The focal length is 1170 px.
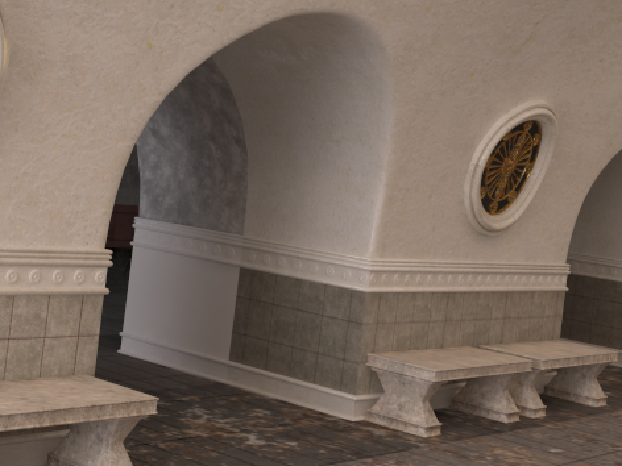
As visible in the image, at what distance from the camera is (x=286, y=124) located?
9239 millimetres

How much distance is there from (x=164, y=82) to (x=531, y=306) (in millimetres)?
5452

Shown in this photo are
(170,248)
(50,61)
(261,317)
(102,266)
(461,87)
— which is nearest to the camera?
(50,61)

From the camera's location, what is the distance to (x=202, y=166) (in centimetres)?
997

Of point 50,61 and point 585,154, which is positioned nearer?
point 50,61

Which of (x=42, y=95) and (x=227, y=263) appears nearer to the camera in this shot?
(x=42, y=95)

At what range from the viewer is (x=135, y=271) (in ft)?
34.3

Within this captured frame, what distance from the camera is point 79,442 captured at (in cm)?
647

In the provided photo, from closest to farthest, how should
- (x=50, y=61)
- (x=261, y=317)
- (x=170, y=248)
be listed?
(x=50, y=61) → (x=261, y=317) → (x=170, y=248)

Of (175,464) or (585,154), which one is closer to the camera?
(175,464)

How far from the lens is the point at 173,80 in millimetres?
6739

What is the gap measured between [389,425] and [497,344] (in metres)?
2.03

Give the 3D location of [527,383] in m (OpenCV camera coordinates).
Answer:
(1.81, 1.26, 10.16)

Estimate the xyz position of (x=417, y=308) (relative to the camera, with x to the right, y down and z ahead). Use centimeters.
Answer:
(84, 60, 951)

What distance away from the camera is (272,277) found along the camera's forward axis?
9.50 meters

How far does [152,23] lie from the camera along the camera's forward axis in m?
6.37

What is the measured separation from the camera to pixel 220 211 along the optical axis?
389 inches

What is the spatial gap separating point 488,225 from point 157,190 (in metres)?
2.88

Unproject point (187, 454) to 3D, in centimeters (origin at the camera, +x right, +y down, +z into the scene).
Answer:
(-77, 137, 730)

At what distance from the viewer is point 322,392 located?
9.17 m

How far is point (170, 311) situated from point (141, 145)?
151 centimetres

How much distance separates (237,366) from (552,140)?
3363mm

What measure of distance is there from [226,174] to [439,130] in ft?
6.15
